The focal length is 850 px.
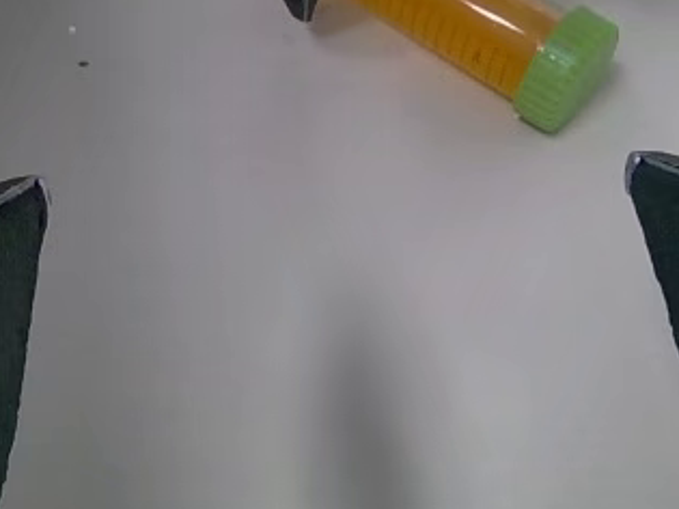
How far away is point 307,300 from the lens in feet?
0.673

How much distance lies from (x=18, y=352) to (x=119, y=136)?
0.477 ft

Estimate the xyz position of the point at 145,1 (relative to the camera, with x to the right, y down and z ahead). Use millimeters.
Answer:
(-59, -77, 253)

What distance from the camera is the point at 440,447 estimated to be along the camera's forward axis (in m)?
0.191

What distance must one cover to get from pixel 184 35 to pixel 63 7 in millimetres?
39

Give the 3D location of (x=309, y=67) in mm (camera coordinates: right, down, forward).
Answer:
(-9, -54, 246)

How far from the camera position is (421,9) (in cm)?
24.0

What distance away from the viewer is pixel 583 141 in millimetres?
245

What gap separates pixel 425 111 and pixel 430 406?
0.287 feet

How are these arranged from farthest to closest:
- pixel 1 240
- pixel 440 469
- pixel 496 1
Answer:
1. pixel 496 1
2. pixel 440 469
3. pixel 1 240

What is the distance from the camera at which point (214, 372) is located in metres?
0.193

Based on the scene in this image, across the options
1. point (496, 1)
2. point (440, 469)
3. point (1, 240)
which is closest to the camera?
point (1, 240)

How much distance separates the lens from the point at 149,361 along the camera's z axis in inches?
7.54

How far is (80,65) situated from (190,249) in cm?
7.0

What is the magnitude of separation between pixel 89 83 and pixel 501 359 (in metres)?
0.131

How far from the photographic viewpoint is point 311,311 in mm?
204

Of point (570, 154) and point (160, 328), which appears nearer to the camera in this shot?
point (160, 328)

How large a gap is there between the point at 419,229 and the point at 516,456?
5.9 centimetres

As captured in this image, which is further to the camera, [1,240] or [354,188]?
[354,188]

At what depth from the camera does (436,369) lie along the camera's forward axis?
20.0 cm

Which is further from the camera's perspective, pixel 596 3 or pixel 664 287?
pixel 596 3

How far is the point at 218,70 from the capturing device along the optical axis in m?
0.241

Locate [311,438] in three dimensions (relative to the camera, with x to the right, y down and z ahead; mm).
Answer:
(-6, 38, 188)
